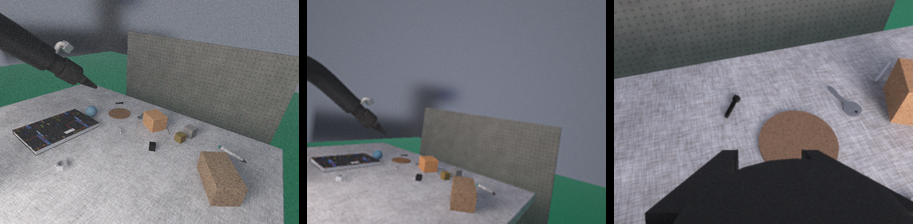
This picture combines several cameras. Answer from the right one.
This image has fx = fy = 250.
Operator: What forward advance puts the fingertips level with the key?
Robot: Approximately 180 millimeters.
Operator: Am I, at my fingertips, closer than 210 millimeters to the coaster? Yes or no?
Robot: yes
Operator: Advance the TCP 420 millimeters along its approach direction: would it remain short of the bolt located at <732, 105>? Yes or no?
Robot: no
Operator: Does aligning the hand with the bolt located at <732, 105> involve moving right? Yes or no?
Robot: no
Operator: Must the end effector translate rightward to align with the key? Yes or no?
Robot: yes
